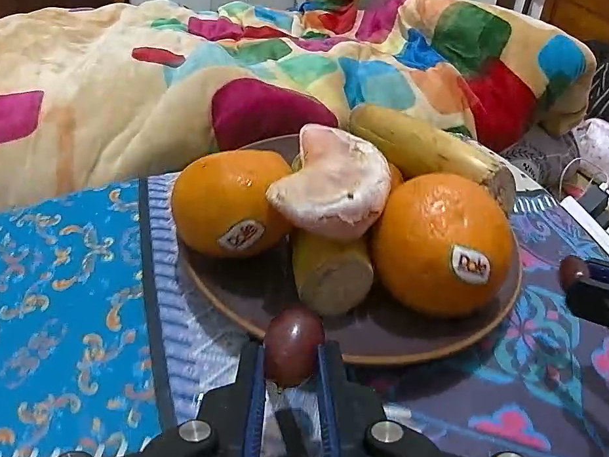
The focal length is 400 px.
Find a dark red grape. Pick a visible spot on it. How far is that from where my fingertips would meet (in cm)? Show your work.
Where the fingertips would meet: pixel (292, 357), depth ≈ 13.1 cm
Dark red grape: pixel (294, 345), depth ≈ 11.7 cm
Ahead = object depth - fingertip depth = 11.7 - 13.1 = -1.4 cm
Right of the fingertips ≈ 0.0 cm
Down from the fingertips ≈ -0.7 cm
Straight-line distance = √(ahead² + right² + down²) = √((-1.4)² + 0.0² + (-0.7)²) = 1.6 cm
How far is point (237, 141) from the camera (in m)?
0.43
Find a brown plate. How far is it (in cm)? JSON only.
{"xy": [423, 348], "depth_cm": 16.0}
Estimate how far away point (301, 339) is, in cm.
11.9
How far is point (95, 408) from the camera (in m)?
0.15
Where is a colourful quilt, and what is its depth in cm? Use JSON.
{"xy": [227, 86], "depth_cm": 41.5}
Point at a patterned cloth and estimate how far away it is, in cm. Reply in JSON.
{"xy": [17, 289], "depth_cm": 18.8}
